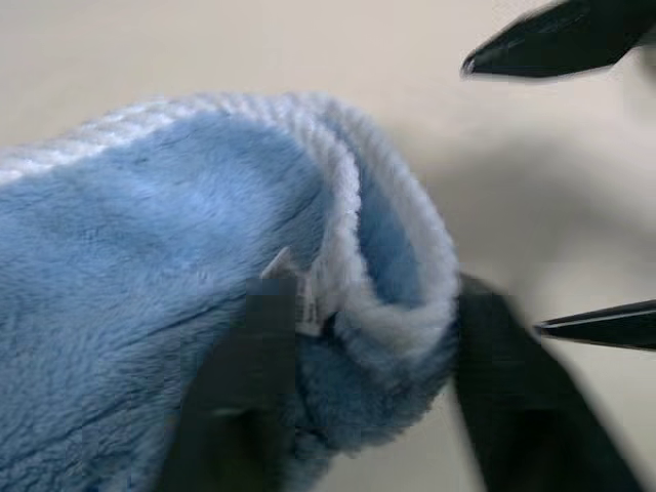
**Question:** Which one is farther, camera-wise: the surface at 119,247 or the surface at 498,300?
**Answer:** surface at 119,247

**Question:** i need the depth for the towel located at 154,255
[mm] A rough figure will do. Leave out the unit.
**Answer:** 106

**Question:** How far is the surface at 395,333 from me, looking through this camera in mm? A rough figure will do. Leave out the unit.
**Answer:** 73

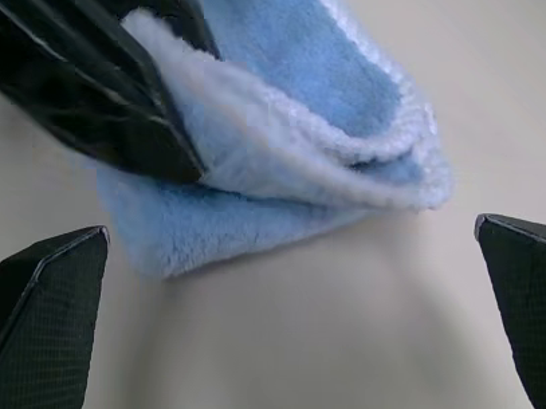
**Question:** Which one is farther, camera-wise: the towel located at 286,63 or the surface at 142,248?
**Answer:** towel located at 286,63

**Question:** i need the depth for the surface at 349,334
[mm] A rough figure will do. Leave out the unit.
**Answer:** 149

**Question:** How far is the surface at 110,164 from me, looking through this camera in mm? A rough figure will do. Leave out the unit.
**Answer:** 118

